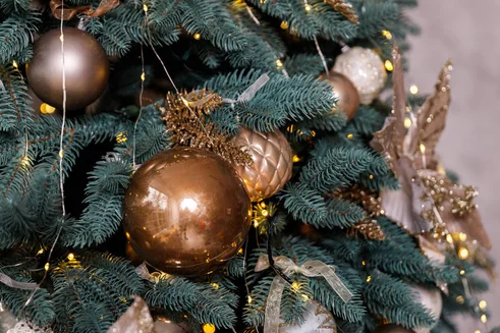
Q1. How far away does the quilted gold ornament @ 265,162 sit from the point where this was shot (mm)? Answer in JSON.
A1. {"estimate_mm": 914}

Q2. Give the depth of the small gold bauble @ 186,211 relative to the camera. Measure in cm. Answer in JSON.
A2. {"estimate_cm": 82.7}

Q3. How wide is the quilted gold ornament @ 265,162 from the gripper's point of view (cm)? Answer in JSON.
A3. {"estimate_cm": 6.4}

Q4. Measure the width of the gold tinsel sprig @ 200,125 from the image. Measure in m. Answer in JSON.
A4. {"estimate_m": 0.061}

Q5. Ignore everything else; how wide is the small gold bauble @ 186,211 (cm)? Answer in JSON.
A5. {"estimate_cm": 11.5}

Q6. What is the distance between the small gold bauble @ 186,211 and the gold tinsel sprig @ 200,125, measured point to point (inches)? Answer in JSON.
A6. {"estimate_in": 4.6}

